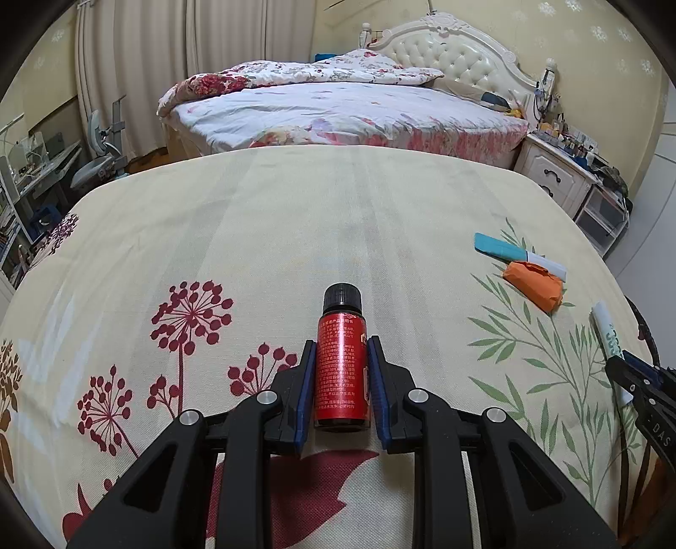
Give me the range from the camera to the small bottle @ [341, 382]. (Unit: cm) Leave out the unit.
9.4

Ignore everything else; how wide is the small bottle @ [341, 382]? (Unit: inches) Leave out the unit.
0.8

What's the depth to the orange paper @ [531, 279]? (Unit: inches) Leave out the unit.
6.2

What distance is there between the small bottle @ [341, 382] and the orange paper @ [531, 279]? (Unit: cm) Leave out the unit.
16.1

